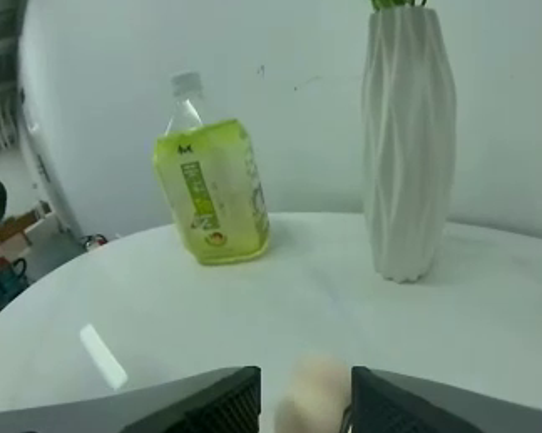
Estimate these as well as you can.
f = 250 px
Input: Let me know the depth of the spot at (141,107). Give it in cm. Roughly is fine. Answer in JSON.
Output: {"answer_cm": 64}
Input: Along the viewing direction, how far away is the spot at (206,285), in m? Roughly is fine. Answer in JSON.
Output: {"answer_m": 0.27}
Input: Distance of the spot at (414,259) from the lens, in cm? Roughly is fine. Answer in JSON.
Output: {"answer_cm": 19}
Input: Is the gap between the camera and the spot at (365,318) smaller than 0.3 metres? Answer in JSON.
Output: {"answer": true}
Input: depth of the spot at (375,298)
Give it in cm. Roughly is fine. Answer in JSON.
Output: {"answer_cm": 20}
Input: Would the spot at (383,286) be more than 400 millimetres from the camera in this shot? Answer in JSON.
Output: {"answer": false}
